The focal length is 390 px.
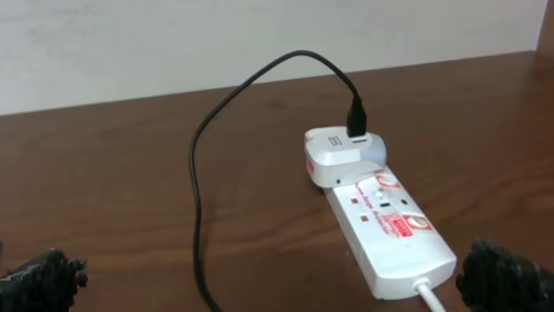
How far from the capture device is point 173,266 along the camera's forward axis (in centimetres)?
32.0

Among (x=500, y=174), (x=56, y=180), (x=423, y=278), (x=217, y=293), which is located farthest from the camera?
(x=56, y=180)

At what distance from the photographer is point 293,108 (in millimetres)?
549

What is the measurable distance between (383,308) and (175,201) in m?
0.216

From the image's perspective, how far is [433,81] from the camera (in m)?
0.597

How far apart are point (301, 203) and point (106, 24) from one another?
38.0 cm

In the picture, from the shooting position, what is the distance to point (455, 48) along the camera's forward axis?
2.134 ft

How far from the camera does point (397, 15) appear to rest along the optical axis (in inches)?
23.67

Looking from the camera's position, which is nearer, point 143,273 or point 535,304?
point 535,304

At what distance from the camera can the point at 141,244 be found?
1.121 ft

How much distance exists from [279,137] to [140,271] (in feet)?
0.765

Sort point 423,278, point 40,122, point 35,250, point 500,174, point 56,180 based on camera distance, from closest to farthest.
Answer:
point 423,278, point 35,250, point 500,174, point 56,180, point 40,122

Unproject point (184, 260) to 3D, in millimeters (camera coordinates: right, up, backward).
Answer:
(-77, -86, -325)

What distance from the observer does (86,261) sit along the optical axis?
1.076ft

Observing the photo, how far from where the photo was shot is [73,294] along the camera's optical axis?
94 millimetres

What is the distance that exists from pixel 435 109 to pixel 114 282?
0.431 m

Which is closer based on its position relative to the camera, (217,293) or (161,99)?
(217,293)

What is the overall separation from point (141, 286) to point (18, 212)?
18.3 cm

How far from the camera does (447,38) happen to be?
2.090 feet

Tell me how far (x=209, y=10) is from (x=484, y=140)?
39.3 centimetres

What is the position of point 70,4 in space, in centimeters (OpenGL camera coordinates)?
(-28.0, 20.6, -50.9)

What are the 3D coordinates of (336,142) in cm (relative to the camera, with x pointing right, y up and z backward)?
(5.3, 1.3, -35.9)
